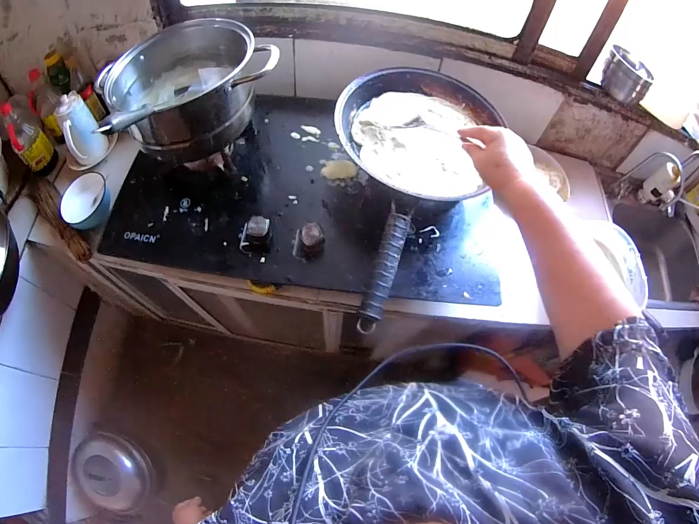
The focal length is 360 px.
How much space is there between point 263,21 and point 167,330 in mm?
1051

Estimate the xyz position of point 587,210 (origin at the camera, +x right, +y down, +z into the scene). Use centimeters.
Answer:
(60.8, -12.3, 75.8)

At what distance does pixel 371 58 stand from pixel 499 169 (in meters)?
0.502

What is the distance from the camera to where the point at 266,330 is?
43.99 inches

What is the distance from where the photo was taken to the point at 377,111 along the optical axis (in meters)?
0.591

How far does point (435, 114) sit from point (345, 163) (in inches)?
7.51

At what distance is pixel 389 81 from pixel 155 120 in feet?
1.403

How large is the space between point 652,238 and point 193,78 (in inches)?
56.89

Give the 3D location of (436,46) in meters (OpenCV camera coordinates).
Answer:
(0.192, -0.471, 0.661)

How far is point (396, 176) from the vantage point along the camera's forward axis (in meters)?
0.537

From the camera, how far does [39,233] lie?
0.673 meters

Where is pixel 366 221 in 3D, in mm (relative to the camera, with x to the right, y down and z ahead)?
(30, -70, 613)

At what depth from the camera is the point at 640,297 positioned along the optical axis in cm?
60.4

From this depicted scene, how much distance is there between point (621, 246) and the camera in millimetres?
696

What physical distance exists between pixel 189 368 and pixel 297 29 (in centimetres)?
118.6

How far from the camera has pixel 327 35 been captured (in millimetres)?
668

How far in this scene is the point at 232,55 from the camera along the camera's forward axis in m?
0.493

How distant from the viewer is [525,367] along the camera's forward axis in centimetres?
87.3
